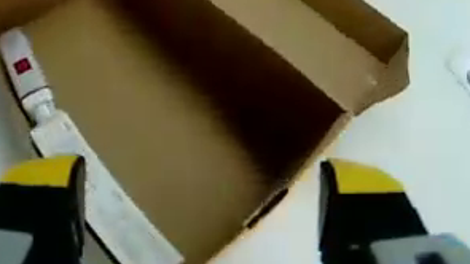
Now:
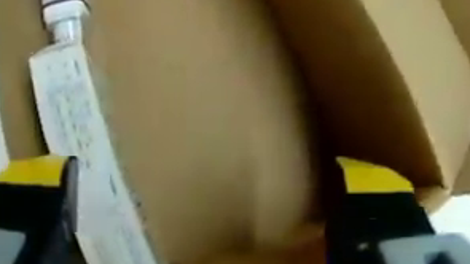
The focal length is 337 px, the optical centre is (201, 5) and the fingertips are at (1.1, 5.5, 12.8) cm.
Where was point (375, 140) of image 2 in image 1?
[292, 115]
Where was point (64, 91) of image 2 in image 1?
[63, 144]
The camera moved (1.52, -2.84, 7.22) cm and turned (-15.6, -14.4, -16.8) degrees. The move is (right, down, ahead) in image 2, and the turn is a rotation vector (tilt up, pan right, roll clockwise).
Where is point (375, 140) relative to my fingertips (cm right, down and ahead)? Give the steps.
Same point in image 1: (292, 115)
Lens distortion: too large to triangulate
Depth ~ 14.0 cm
Right of the camera ~ 8.5 cm
Down from the camera ~ 6.7 cm
Offset = (right, down, depth) - fingertips = (8.5, 6.7, 14.0) - (1.1, 5.5, 12.8) = (7.4, 1.2, 1.2) cm
Is that point where the fingertips would close? no
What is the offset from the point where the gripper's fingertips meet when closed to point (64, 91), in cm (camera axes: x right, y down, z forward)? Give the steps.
Same point in image 1: (63, 144)
Lens distortion: too large to triangulate
Depth ~ 13.5 cm
Right of the camera ~ -6.0 cm
Down from the camera ~ 3.8 cm
Offset = (right, down, depth) - fingertips = (-6.0, 3.8, 13.5) - (1.1, 5.5, 12.8) = (-7.1, -1.7, 0.7) cm
Is that point where the fingertips would close? no
